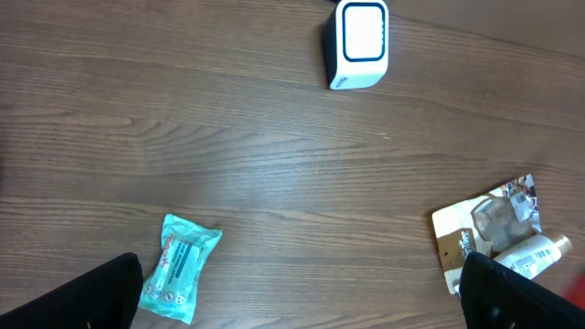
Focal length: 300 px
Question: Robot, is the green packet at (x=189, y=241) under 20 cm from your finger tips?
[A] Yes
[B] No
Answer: [B] No

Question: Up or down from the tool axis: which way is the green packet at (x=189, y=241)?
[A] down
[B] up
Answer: [A] down

